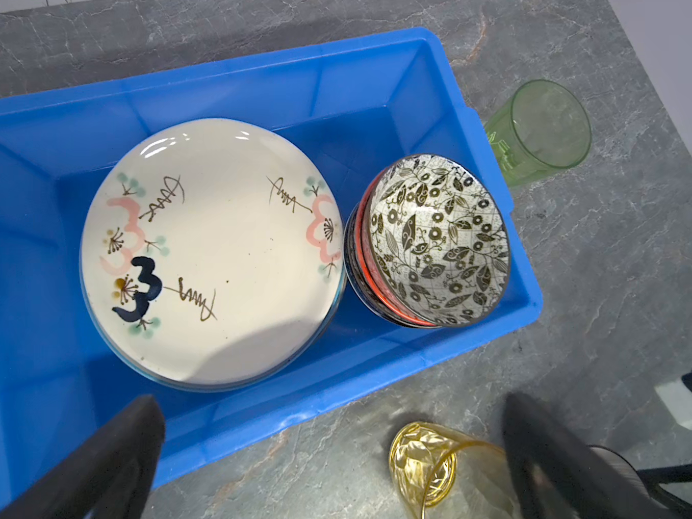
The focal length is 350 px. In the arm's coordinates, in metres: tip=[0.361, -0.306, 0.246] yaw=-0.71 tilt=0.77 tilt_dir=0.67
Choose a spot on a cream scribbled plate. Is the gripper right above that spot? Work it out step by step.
Cream scribbled plate: at (210, 248)
Going straight down, the gripper lands at: (278, 364)
Error right in the picture ≈ -0.059 m
Error up in the picture ≈ 0.085 m
Picture right, in the arm's axes = (cos(yaw), sin(yaw)) = (cos(-0.71), sin(-0.71)) = (0.758, -0.652)
Picture up, in the arm's axes = (-sin(yaw), cos(yaw)) = (0.652, 0.758)
Move = error right * picture right + error up * picture up = -0.059 * (0.758, -0.652) + 0.085 * (0.652, 0.758) = (0.011, 0.103) m
Goal = tip + move = (0.361, -0.306) + (0.011, 0.103) = (0.372, -0.203) m
Length of the move = sqrt(0.011^2 + 0.103^2) = 0.104 m
Lined up (within 0.02 m)? 0.104 >= 0.02, so no
